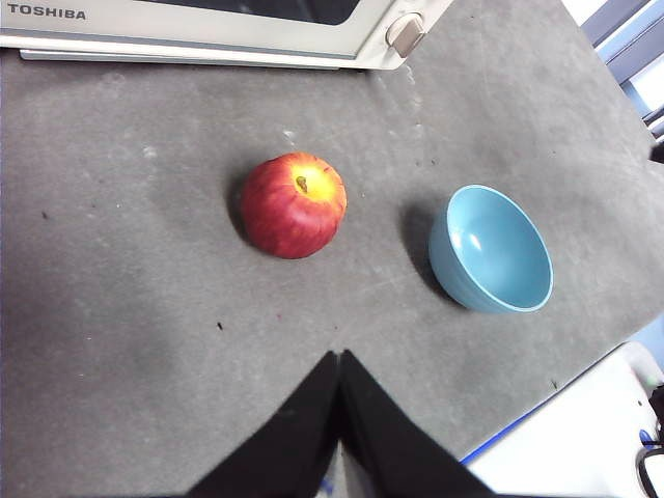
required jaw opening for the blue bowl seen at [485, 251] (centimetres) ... 11.5
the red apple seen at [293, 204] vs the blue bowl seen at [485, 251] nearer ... red apple
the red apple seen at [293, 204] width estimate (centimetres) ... 7.4
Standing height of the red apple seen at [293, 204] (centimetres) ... 6.5
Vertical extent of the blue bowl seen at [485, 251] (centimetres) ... 6.3
